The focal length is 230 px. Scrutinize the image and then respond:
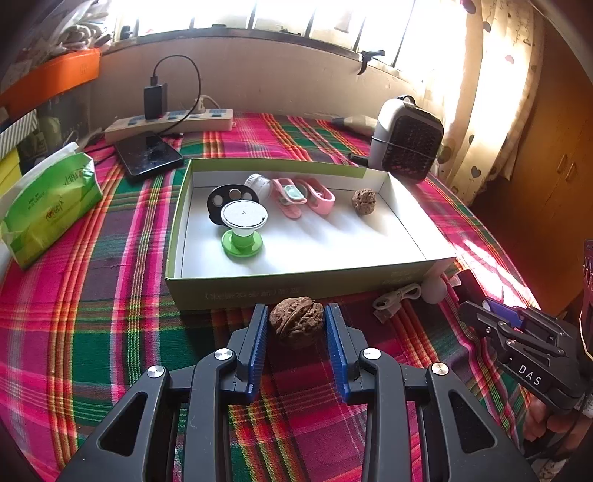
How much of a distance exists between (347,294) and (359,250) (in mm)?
57

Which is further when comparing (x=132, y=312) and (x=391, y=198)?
(x=391, y=198)

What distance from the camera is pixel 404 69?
0.466 m

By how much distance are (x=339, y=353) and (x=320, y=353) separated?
64 millimetres

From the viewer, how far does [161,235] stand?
0.561 feet

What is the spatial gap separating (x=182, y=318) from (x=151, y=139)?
0.999 feet

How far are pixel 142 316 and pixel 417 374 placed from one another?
0.158 metres

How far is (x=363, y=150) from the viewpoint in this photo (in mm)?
418

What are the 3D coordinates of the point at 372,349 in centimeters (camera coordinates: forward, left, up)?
(7.8, -2.9, -3.7)

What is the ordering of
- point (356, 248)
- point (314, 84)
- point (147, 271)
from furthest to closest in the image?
point (314, 84) → point (356, 248) → point (147, 271)

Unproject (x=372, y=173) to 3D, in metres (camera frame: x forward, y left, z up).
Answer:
(0.265, -0.096, 0.099)

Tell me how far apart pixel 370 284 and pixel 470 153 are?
2.912ft

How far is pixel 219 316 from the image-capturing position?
0.138 metres

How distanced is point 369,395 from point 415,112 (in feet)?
1.149

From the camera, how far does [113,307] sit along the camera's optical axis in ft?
0.394

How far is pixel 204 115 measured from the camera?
1.089 ft

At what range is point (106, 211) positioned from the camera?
0.173 metres

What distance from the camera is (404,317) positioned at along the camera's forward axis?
16.8 cm

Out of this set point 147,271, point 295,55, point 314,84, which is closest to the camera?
point 147,271

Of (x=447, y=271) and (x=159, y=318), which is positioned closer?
(x=159, y=318)

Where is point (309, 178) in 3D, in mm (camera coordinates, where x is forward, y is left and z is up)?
(245, -14, 82)

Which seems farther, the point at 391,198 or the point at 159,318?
the point at 391,198

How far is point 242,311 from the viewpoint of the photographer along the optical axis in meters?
0.144
